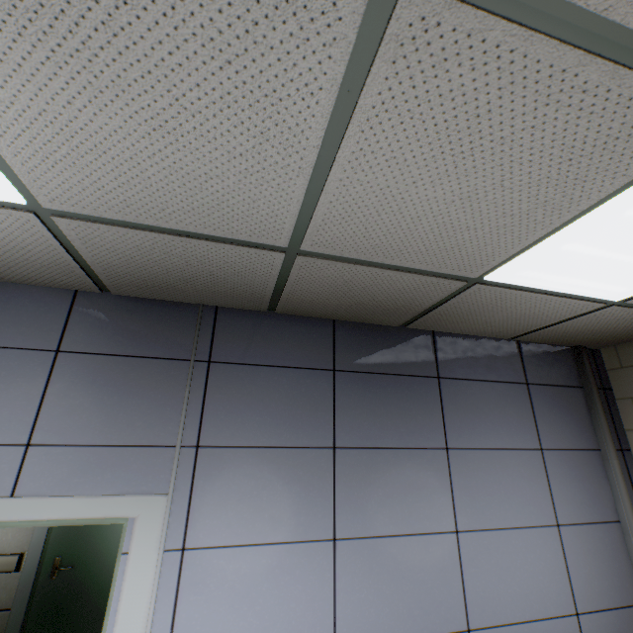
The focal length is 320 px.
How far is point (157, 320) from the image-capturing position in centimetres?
197

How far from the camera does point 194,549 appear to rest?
1635 millimetres

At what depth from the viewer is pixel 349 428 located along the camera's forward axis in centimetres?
205

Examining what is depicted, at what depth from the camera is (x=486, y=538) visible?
2041 millimetres

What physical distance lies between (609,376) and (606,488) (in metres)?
0.94

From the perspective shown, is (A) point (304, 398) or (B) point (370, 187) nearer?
(B) point (370, 187)

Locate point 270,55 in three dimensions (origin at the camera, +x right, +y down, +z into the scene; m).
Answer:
(-0.10, -0.59, 0.71)

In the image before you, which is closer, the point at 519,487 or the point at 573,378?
the point at 519,487

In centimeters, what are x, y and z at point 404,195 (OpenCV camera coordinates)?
(31, -43, 111)

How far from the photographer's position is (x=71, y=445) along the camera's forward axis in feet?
5.41

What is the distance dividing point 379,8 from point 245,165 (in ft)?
1.72

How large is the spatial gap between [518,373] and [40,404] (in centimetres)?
322

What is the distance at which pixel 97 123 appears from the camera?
876mm

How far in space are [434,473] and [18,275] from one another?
276cm

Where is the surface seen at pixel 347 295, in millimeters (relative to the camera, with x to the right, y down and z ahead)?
(187, -128, 1898)

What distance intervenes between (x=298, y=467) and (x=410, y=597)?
97 cm

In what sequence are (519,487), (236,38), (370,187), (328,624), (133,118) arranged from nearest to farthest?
1. (236,38)
2. (133,118)
3. (370,187)
4. (328,624)
5. (519,487)

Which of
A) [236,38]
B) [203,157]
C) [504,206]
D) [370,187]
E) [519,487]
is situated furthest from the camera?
[519,487]

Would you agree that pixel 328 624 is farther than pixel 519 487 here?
No

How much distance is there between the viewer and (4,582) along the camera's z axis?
3641mm

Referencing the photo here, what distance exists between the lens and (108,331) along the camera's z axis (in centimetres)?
188

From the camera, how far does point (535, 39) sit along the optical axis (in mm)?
672

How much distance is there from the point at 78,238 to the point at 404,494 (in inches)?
88.9
